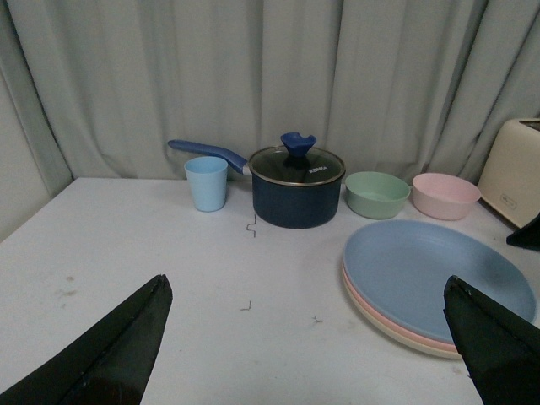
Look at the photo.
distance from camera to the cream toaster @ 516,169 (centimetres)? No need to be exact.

Around 58 centimetres

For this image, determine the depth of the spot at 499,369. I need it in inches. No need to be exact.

Around 3 inches

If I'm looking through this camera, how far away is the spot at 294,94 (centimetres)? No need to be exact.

Around 61 centimetres

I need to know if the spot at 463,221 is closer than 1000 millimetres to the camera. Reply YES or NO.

YES

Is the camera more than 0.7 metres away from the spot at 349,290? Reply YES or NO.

NO

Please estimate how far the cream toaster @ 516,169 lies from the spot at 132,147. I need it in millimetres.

Around 707 millimetres

